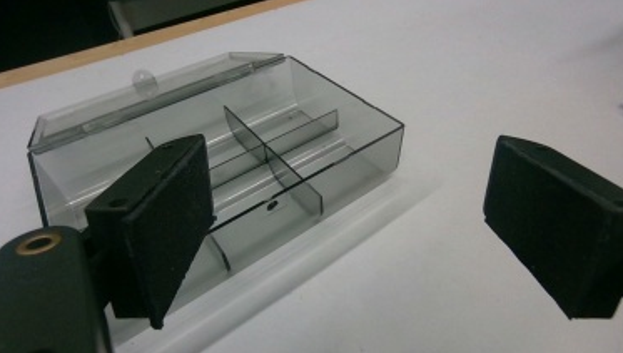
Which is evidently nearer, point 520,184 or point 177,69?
point 520,184

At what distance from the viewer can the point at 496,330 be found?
0.16 meters

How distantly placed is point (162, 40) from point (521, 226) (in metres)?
0.46

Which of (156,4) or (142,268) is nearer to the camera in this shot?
(142,268)

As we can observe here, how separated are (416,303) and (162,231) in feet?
0.45

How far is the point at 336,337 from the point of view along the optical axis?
167 mm

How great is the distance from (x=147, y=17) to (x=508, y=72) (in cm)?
173.6

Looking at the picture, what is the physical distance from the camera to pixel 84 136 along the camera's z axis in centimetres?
22.9

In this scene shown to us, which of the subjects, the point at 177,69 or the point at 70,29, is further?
the point at 70,29

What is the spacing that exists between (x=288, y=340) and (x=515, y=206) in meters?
0.12

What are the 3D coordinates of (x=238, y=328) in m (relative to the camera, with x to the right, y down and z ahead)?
(-0.035, 0.072, 0.173)

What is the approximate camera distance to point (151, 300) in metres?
0.07

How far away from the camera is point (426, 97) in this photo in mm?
312

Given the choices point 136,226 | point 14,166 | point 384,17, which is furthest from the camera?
point 384,17

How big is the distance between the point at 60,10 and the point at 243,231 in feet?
5.92

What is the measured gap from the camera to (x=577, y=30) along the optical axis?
1.289 ft

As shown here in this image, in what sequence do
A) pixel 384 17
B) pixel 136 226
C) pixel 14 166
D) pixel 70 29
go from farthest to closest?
pixel 70 29
pixel 384 17
pixel 14 166
pixel 136 226

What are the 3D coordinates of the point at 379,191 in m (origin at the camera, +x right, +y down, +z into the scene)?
(0.045, 0.010, 0.234)

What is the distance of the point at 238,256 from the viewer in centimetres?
18.9

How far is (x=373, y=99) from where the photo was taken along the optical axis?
1.034 ft

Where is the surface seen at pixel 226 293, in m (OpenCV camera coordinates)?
(-0.043, 0.060, 0.187)

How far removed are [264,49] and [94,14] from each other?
1562 mm

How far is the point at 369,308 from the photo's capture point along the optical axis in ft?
0.58
